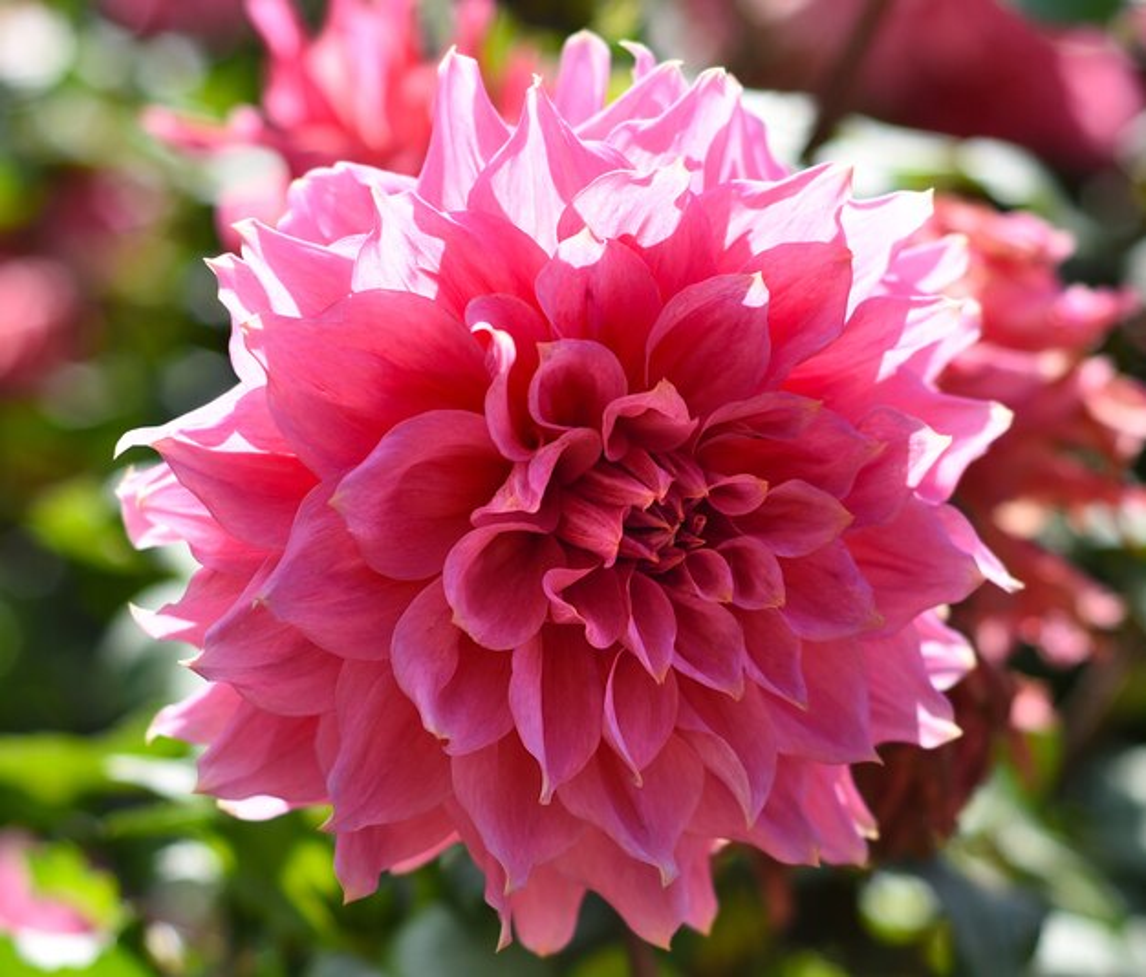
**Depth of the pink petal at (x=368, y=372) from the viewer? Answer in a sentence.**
Along the camera's viewing axis, the pink petal at (x=368, y=372) is 16 inches out.

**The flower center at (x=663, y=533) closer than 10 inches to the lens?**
no

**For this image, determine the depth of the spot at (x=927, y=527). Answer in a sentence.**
The spot at (x=927, y=527) has a depth from the camera of 17 inches.

